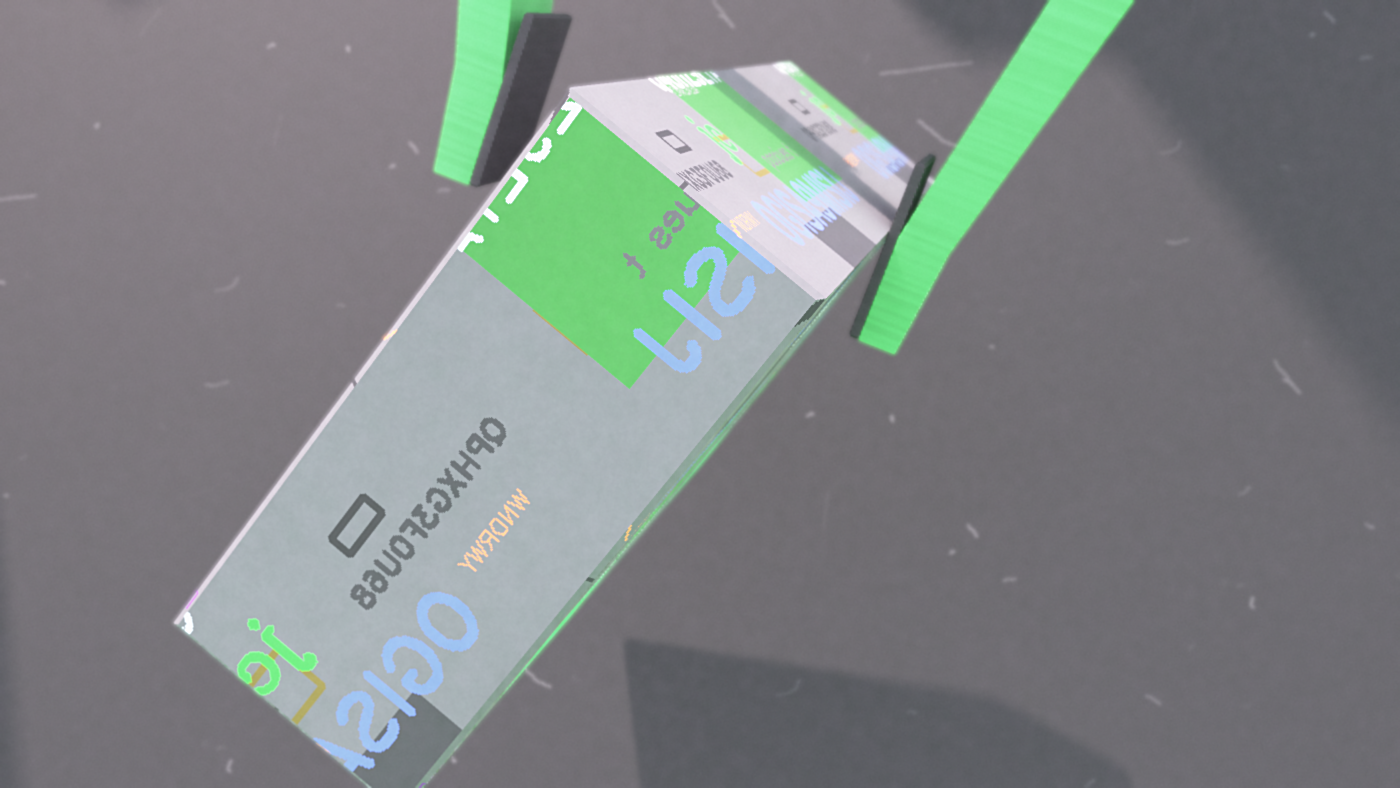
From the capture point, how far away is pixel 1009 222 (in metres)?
0.450

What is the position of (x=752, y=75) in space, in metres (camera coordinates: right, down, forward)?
(0.009, -0.057, 0.323)

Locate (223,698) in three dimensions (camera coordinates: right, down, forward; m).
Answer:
(-0.109, 0.069, 0.413)

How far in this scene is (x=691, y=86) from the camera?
270 millimetres

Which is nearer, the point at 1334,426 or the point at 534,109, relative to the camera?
the point at 534,109

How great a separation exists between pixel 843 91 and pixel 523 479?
26.0cm

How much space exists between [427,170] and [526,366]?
0.800 feet

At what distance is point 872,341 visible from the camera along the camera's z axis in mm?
286

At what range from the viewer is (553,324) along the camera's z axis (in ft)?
0.715

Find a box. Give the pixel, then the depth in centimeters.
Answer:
(544,403), 22.0 centimeters

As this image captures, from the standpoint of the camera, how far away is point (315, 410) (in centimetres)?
43.4

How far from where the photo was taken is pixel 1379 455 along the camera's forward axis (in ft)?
1.418

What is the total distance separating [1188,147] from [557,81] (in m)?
0.160

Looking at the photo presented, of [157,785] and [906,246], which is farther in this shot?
[157,785]

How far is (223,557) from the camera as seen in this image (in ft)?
0.766

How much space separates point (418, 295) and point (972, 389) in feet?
0.780

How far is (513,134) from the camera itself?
0.302m

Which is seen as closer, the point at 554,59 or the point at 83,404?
the point at 554,59
